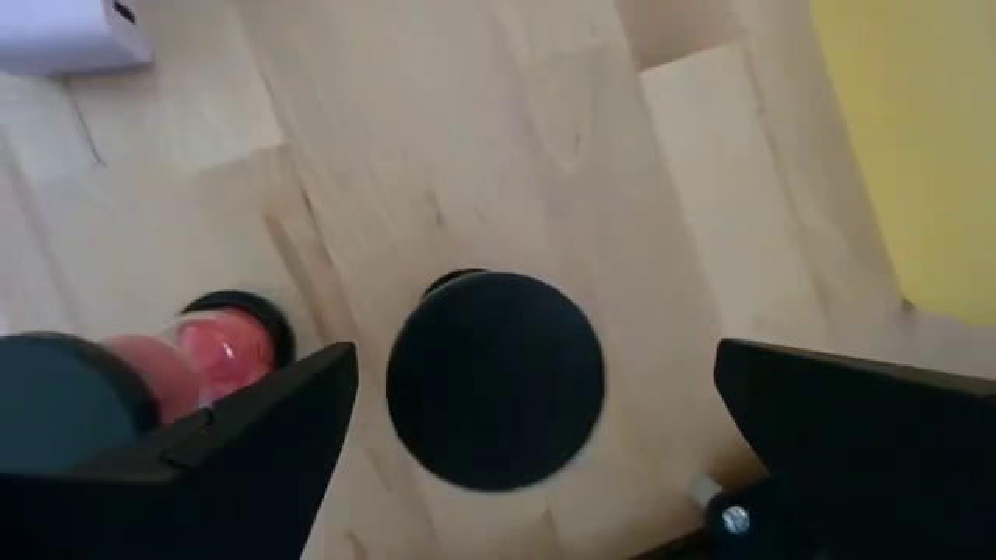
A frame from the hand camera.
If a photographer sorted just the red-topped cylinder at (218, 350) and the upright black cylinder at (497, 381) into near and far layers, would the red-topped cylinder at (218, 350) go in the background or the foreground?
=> the background
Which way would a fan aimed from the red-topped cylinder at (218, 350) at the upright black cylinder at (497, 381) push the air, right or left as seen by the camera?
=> right
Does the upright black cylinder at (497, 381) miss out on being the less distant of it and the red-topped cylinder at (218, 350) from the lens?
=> no
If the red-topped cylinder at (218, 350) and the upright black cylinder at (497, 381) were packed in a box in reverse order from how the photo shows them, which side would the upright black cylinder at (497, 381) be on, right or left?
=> left
